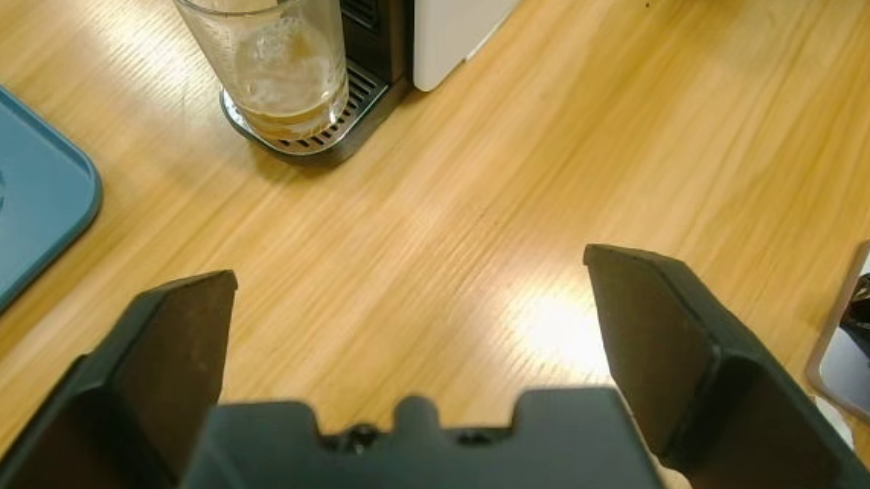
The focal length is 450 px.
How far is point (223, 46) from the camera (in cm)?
19.3
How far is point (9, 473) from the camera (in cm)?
5.8
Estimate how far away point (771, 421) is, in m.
0.068
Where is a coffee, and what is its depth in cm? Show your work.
Position in the image: (284, 99)
Edge pixels: (241, 77), (346, 77)
Span in the image = 346 − 241 = 105 px
Physical span ≈ 5.4 cm
Distance from the camera = focal length × physical span / span in the image = 450 × 5.4 / 105 = 23.1 cm
